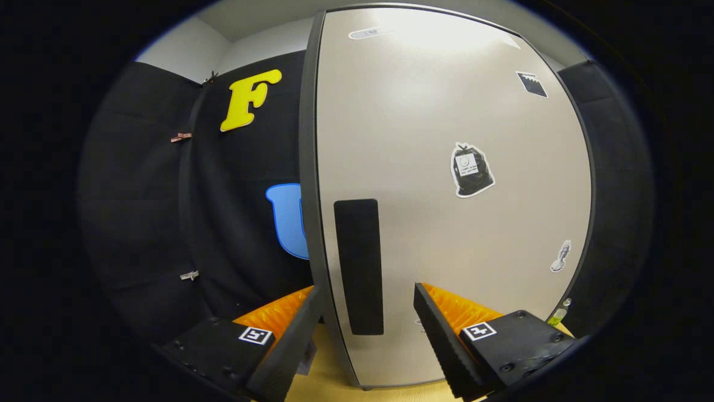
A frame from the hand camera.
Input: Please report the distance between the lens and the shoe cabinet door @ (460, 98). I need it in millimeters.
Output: 141 mm
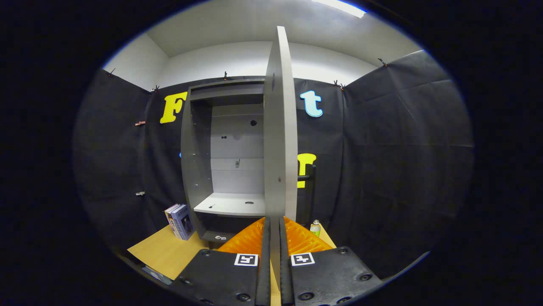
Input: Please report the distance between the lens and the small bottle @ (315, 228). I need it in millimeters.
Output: 621 mm
